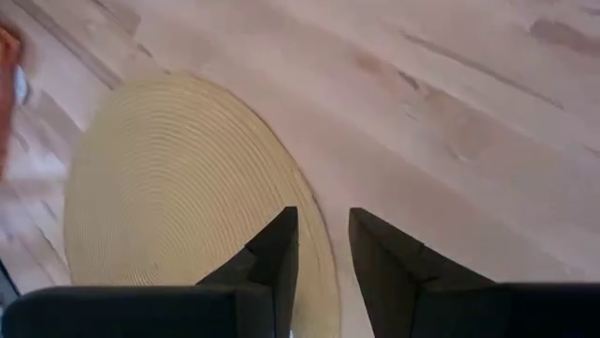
* **jaw tip to the placemat at (178, 188) distance (cm):** 21.2
